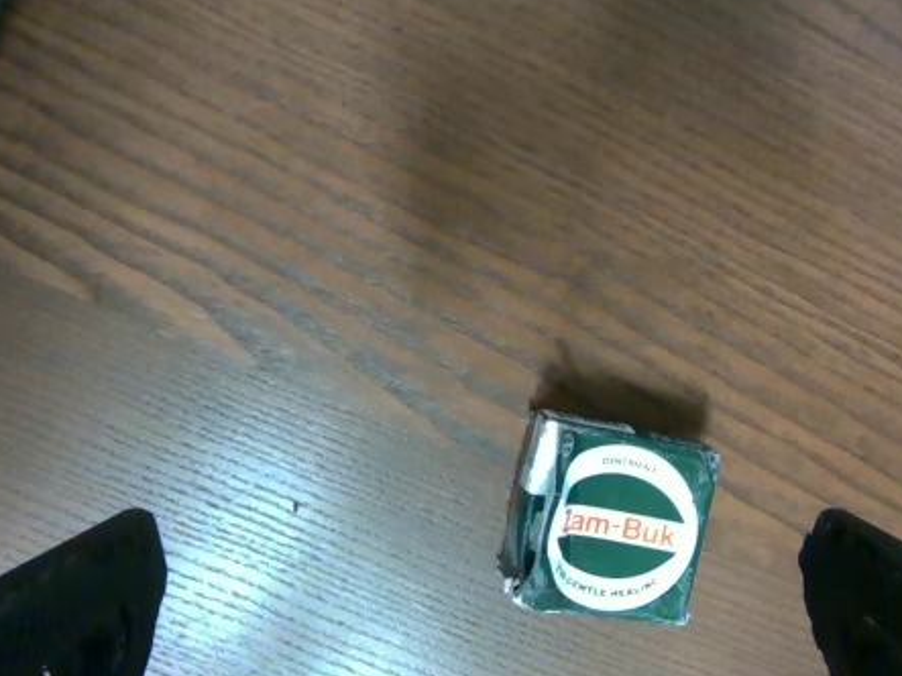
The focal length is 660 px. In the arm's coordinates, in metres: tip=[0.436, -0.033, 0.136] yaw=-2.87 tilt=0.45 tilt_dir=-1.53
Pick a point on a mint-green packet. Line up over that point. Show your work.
Mint-green packet: at (615, 485)
Where the gripper would land: (431, 401)
Offset right in the image ≈ 0.060 m
Offset up in the image ≈ -0.024 m
Image right, in the arm's axes = (cos(yaw), sin(yaw)) = (cos(-2.87), sin(-2.87)) = (-0.963, -0.268)
Image up, in the arm's axes = (-sin(yaw), cos(yaw)) = (0.268, -0.963)
Move = offset right × image right + offset up × image up = 0.060 × (-0.963, -0.268) + (-0.024) × (0.268, -0.963) = (-0.064, 0.007) m
Goal = tip + move = (0.436, -0.033) + (-0.064, 0.007) = (0.372, -0.026) m
Length of the move = √((-0.064)² + 0.007²) = 0.064 m
Lined up before the move (within 0.02 m)? 0.064 ≥ 0.02, so no
